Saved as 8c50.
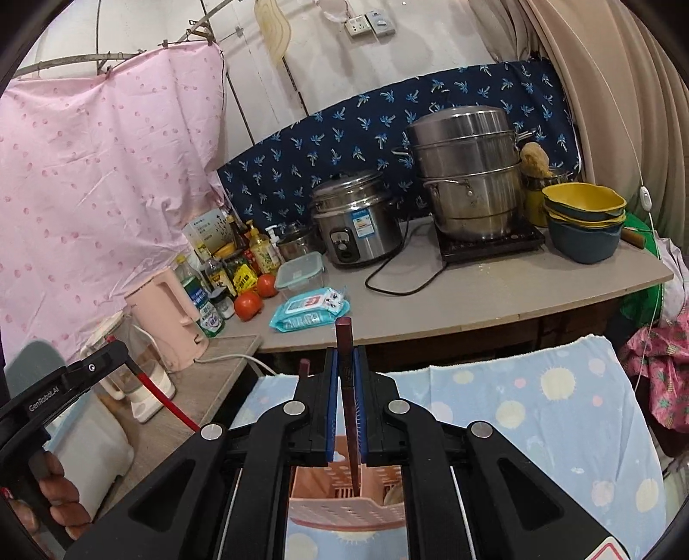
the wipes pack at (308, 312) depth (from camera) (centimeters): 60.1
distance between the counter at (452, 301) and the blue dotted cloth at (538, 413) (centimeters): 29.1
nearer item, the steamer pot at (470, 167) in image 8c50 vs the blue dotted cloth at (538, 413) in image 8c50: blue dotted cloth
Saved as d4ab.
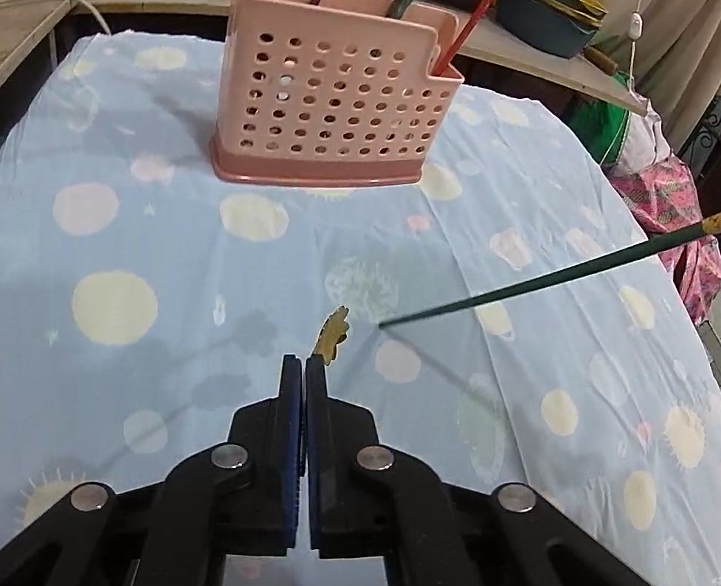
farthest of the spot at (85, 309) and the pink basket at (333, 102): pink basket at (333, 102)
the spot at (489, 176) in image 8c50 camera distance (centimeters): 48.3
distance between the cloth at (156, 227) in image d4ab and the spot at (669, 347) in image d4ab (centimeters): 46.5
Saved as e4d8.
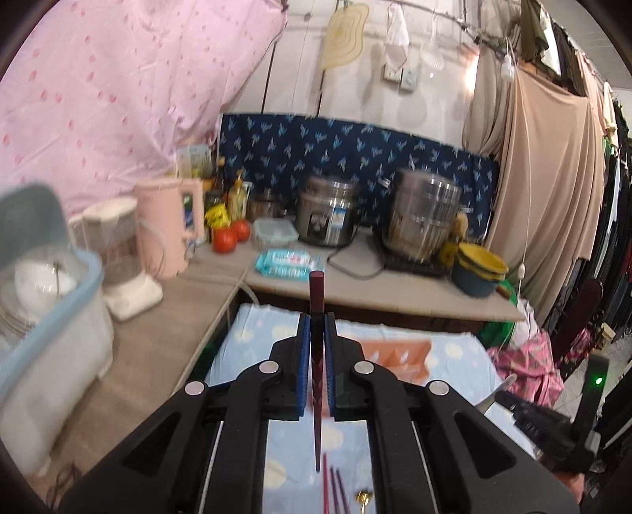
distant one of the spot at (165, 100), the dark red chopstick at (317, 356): spot at (165, 100)
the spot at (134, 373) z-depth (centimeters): 28.7
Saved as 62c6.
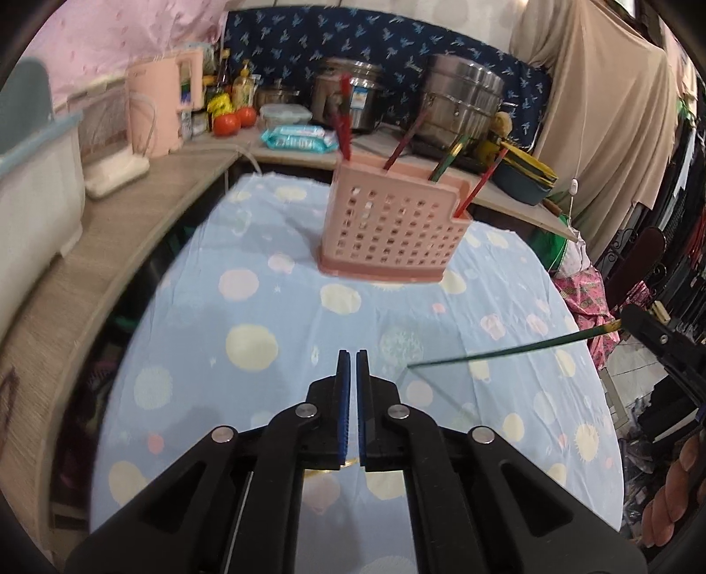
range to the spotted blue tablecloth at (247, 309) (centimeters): 27.8
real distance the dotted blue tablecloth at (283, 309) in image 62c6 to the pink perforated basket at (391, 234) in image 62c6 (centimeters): 15.0
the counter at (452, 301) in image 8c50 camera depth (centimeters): 51.2
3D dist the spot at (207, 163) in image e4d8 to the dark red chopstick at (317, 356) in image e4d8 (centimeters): 115.7
